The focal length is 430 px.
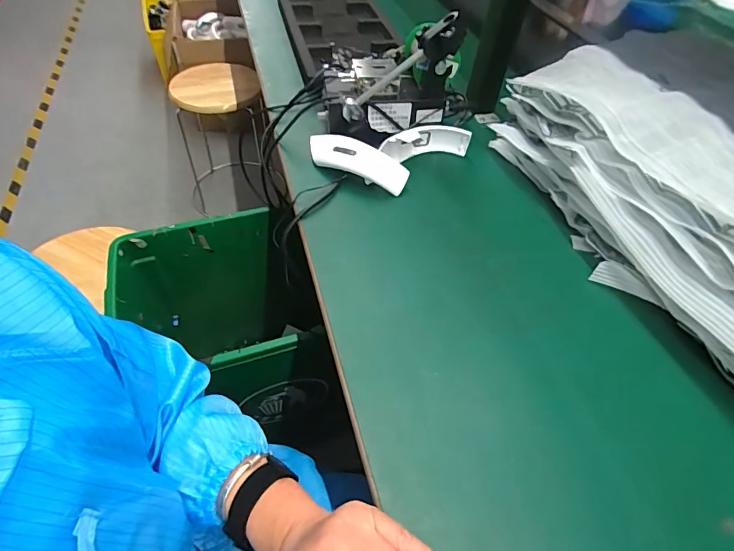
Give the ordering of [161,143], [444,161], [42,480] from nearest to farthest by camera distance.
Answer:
[42,480], [444,161], [161,143]

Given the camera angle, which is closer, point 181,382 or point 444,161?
point 181,382

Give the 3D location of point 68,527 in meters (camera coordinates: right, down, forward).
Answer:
(-0.157, 0.133, 0.224)

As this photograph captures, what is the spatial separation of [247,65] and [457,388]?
1.426 metres

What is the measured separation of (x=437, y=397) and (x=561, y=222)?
326 mm

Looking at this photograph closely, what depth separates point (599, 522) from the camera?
1.191 feet

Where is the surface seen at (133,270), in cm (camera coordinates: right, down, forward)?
(-42.2, -1.0, 77.0)

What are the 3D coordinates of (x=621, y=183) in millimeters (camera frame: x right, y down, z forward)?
(296, -107, 496)

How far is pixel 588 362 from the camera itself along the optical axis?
45.8 centimetres

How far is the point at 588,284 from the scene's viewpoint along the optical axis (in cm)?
52.9

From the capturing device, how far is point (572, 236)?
56.7 cm

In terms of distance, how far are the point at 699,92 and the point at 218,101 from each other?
3.732ft

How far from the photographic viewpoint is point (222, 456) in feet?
1.206

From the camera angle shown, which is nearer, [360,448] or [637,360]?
[360,448]

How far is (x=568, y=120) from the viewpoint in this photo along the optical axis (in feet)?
1.858

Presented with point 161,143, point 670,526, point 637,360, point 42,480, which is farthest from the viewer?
point 161,143

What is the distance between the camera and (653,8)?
126.3cm

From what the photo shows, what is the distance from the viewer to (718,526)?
0.360m

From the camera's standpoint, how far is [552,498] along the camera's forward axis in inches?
14.74

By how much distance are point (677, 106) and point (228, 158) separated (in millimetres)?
1690

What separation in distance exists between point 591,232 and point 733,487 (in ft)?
1.023

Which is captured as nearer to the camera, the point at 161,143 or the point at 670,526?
the point at 670,526

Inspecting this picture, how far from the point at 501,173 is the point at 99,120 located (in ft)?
5.742
